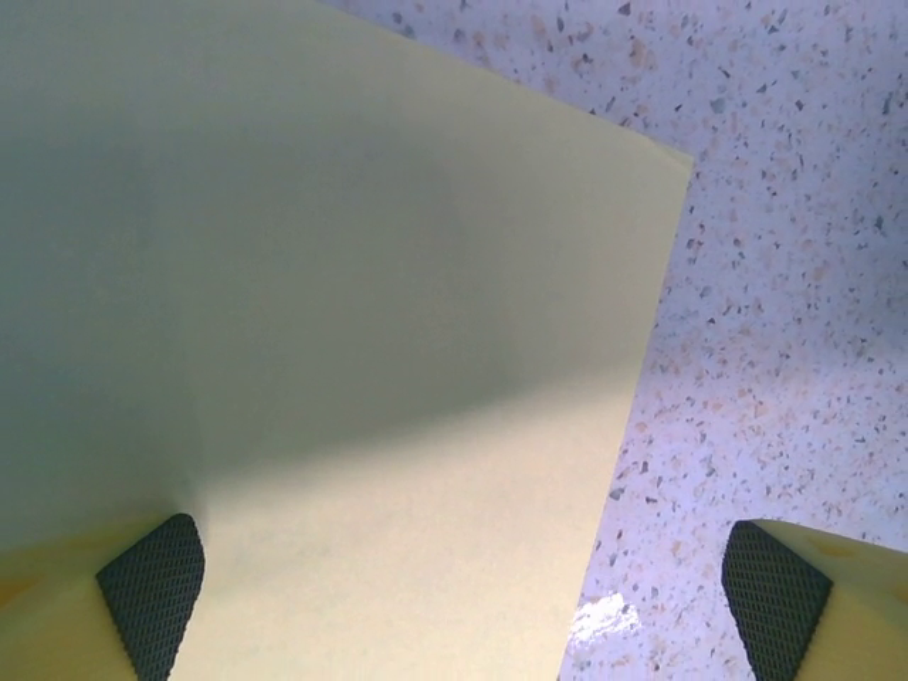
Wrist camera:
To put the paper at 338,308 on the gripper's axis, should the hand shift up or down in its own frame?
up
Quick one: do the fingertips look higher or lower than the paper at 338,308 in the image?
lower
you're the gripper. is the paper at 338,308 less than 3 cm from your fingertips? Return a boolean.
false
